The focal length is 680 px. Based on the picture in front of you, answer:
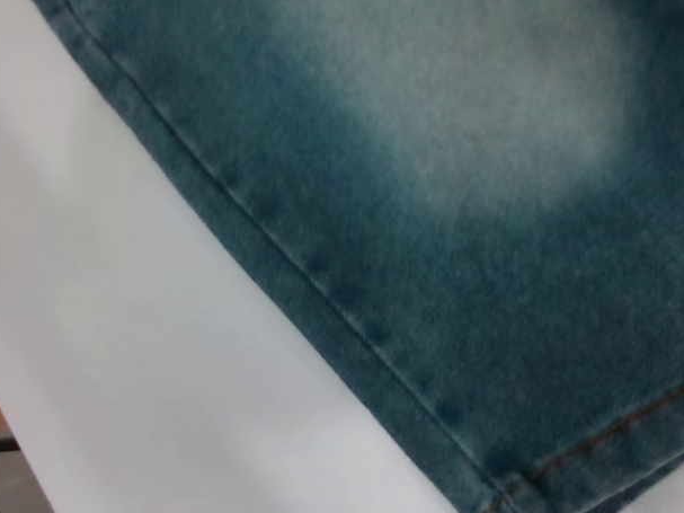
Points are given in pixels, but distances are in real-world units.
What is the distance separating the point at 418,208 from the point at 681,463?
11.1 cm

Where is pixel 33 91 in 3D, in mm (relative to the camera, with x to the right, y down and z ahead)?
(-142, -76, 320)

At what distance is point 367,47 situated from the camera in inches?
10.01

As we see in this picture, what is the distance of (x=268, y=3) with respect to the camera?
0.28 m

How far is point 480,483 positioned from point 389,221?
9.1cm

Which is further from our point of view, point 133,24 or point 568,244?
point 133,24

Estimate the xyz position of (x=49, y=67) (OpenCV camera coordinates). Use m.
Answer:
(-0.135, -0.087, 0.318)

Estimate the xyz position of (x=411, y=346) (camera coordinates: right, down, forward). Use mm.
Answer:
(24, 30, 230)

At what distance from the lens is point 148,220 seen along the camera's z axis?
28.3 cm

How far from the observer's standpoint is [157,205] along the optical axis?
0.28 metres

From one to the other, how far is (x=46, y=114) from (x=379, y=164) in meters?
0.17

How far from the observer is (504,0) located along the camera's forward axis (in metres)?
0.24

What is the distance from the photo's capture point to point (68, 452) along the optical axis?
11.09 inches

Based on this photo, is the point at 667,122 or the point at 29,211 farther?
the point at 29,211

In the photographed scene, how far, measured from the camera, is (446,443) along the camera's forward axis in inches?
8.66

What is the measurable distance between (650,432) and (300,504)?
0.12m

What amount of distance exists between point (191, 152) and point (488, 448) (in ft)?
0.53

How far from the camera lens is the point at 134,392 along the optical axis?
27.2 cm

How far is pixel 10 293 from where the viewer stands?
30.6cm

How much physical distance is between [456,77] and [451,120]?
0.051ft
